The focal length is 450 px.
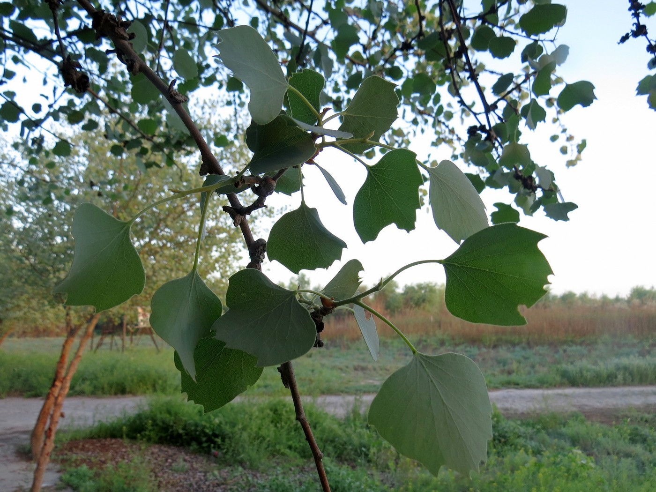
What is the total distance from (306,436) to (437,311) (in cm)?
318

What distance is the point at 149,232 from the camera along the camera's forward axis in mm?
2969

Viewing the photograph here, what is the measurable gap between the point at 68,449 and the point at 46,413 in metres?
0.33

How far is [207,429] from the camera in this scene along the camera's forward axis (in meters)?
2.68

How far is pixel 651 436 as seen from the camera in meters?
1.82

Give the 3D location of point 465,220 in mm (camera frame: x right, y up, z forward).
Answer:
(69, 13, 225)

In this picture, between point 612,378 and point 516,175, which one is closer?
point 516,175

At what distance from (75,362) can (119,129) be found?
1603mm

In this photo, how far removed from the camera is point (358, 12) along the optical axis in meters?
1.35

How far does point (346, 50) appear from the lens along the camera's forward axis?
2.69 feet

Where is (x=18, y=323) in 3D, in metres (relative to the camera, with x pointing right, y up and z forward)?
(-2.39, -0.59, 3.46)

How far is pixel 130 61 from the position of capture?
0.29 m

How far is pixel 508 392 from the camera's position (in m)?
2.76

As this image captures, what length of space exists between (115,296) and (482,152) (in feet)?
1.81

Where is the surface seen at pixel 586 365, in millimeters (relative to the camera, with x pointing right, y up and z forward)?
(1485, -687, 2570)

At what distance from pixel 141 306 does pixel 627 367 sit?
2.77 meters

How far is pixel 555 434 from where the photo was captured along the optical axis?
2182mm

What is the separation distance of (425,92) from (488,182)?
200mm

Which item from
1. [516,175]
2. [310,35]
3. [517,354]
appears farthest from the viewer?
[517,354]

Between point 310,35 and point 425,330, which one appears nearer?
point 310,35

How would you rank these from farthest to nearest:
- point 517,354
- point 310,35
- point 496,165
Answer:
point 517,354 > point 310,35 > point 496,165

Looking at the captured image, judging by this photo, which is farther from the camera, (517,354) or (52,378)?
(52,378)

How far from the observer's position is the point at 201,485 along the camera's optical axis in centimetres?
218
